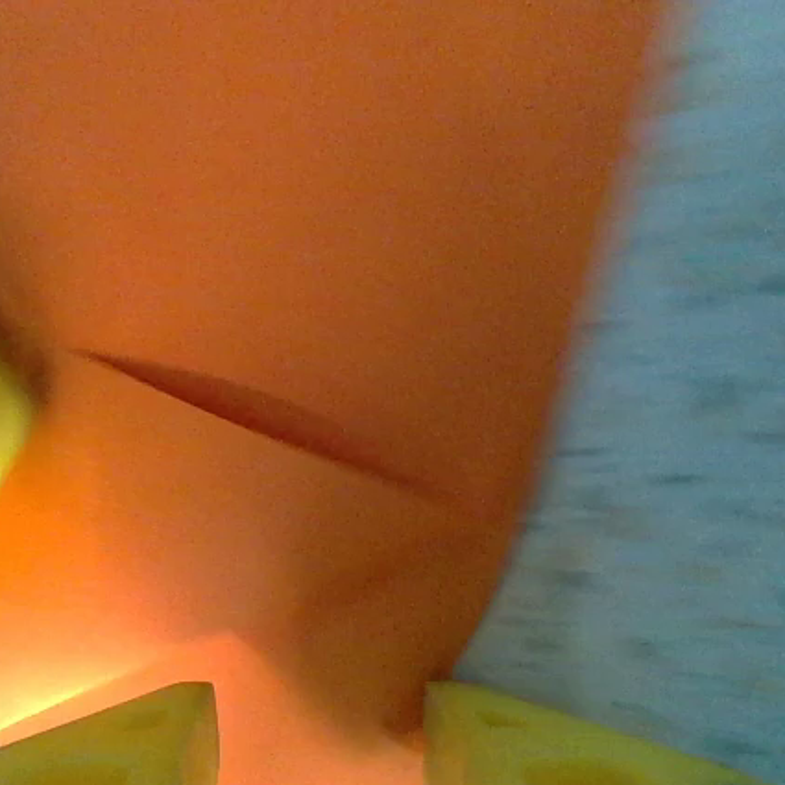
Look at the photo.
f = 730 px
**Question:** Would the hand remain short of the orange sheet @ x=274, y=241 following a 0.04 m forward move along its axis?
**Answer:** No.

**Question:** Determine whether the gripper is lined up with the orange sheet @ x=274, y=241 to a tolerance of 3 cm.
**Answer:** No.

